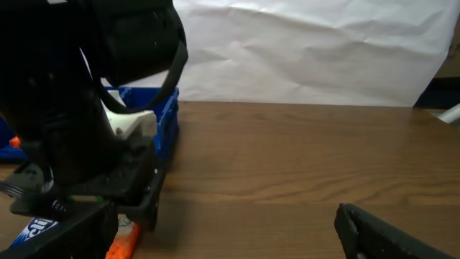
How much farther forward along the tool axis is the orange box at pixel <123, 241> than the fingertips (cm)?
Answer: 8.9 cm
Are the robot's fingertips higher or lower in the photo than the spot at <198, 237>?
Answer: higher
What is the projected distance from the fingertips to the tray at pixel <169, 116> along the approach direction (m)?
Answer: 0.283 m
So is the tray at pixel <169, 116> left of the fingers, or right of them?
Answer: left
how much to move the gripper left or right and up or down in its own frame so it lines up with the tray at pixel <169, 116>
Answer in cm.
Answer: 10.5 cm left, then 9.0 cm down
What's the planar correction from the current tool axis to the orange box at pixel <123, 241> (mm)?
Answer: 113 mm left, then 147 mm down
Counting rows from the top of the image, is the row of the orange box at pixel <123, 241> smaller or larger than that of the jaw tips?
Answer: larger
